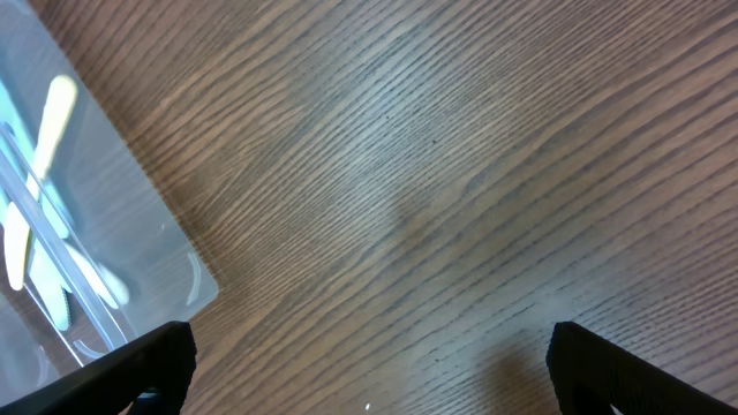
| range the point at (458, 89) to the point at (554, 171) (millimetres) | 72 |
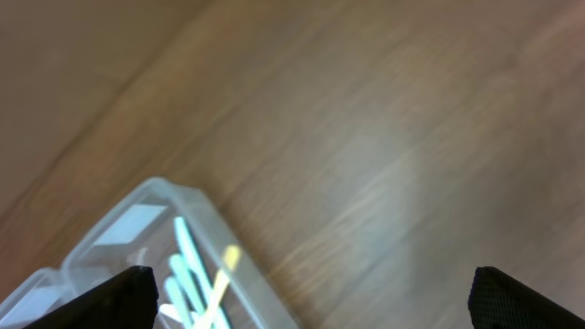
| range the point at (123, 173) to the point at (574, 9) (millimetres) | 641 |
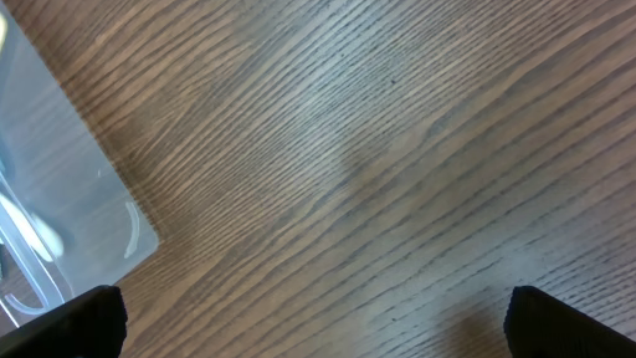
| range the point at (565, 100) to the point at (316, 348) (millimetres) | 206 |
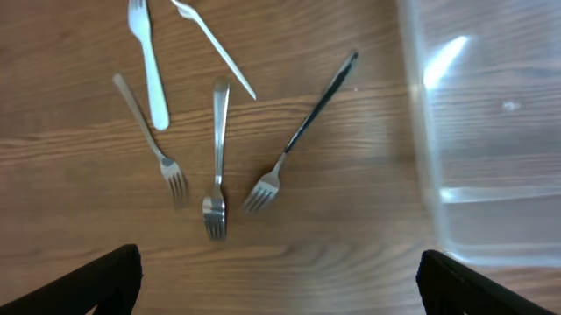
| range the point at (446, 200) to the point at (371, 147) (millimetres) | 88 |
